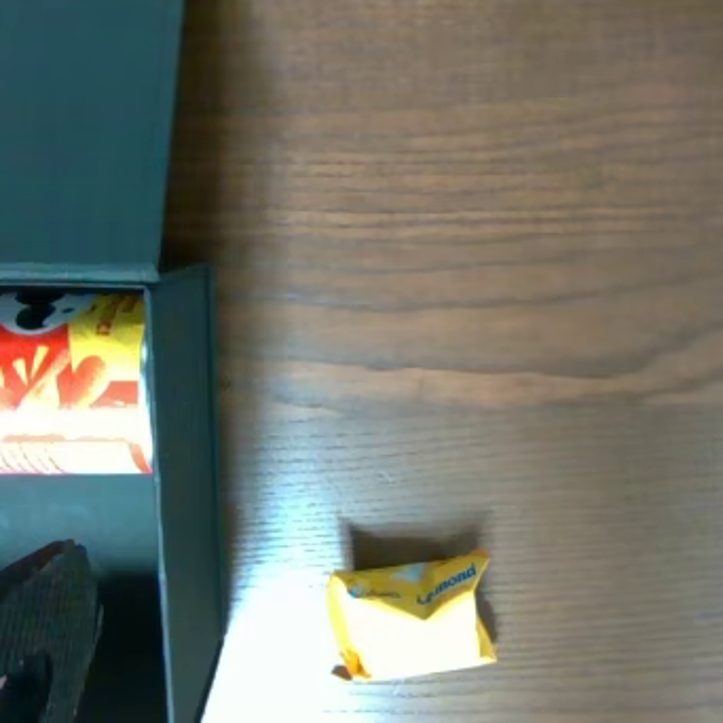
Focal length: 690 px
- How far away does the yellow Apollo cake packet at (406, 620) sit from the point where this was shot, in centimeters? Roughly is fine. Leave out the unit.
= 29
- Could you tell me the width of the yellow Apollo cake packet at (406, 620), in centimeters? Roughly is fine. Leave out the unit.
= 6
